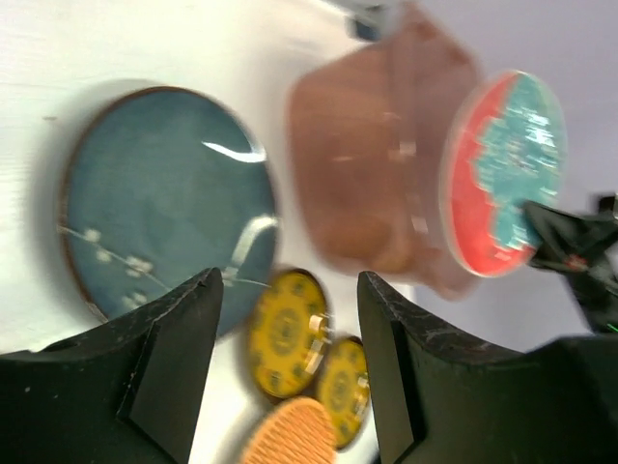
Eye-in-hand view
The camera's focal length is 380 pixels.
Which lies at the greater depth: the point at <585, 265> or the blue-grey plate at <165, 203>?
The point at <585, 265>, I'd say.
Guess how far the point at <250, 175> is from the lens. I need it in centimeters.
36.8 centimeters from the camera.
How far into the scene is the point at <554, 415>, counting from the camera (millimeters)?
I'd estimate 38 millimeters.
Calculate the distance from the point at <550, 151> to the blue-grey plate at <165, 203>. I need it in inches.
It comes to 16.5 inches.
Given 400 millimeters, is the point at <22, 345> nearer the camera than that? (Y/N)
Y
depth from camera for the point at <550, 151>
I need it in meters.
That's 0.428 meters.
